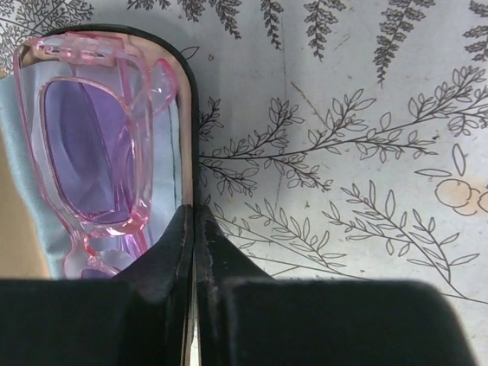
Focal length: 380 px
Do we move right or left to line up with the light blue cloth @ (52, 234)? Left
